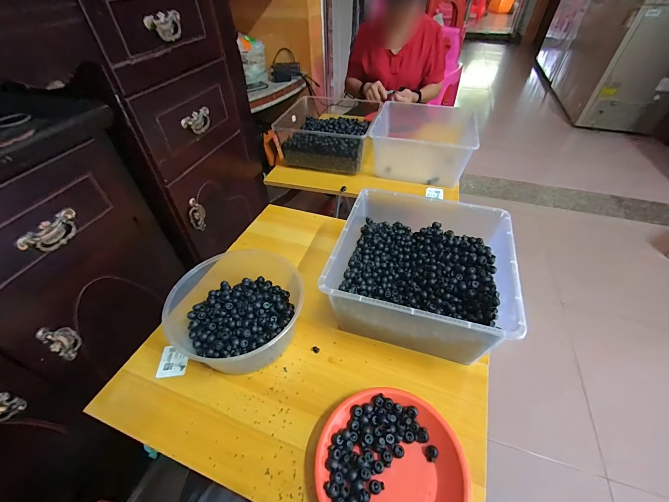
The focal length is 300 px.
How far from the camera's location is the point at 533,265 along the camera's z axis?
4.174 feet

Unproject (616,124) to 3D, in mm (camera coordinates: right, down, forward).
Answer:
(1728, -777, 1838)

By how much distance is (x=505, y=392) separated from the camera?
1.07m

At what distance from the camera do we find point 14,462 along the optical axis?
19.63 inches

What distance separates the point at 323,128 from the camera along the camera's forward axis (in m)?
0.93

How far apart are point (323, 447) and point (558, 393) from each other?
36.38 inches

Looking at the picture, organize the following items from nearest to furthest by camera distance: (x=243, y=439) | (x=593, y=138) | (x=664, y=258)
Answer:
(x=243, y=439), (x=664, y=258), (x=593, y=138)

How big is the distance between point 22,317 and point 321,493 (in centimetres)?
52.4

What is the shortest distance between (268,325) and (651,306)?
5.315 feet

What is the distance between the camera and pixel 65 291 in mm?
520

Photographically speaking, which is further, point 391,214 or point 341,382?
point 391,214

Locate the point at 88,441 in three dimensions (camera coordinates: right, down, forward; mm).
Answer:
(-495, 384, 602)

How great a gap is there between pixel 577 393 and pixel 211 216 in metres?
1.20

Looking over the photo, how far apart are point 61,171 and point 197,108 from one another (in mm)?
285

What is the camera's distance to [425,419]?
438mm

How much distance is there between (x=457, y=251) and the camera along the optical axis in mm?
592

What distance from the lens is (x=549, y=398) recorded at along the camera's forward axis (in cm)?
96.7

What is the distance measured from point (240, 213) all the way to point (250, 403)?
586 mm

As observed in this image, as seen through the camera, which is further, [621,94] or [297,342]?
[621,94]

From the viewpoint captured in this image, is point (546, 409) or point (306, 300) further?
point (546, 409)

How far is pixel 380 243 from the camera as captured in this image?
0.65 metres

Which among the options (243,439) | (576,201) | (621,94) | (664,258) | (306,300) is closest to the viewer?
(243,439)

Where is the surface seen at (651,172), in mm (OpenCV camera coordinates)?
(1707, -421, 1616)
